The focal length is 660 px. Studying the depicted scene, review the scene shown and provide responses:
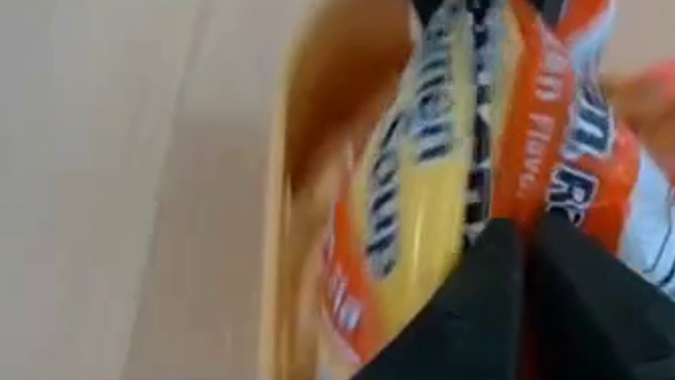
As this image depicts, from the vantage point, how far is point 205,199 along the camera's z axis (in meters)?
0.211

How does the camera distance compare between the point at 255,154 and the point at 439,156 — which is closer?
the point at 439,156

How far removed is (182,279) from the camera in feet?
0.660

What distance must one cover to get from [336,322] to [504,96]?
4.7cm

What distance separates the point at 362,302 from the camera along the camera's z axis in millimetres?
107

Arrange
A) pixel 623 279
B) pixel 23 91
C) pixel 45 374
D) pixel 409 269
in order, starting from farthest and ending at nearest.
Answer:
pixel 23 91 → pixel 45 374 → pixel 409 269 → pixel 623 279

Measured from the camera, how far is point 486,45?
111mm

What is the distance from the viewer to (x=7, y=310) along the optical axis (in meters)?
0.193

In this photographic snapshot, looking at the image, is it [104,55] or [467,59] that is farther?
[104,55]

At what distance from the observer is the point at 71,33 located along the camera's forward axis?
0.224 metres

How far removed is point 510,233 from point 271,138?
0.136 m

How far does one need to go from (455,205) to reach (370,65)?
0.078 meters

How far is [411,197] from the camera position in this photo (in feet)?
0.348

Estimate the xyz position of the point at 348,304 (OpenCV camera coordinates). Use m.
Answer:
(0.002, 0.018, 0.110)

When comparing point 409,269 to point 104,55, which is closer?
point 409,269

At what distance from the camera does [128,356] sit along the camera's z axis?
19.2cm

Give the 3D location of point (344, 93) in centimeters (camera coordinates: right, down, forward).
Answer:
(0.2, -2.5, 17.1)

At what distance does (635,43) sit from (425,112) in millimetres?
190

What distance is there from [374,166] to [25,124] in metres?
0.138

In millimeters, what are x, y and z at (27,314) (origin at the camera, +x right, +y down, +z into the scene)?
(-81, 33, 193)

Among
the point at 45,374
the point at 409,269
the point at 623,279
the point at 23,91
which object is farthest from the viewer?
the point at 23,91

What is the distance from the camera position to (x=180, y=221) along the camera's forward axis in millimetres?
207

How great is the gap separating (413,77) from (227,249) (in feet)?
0.346
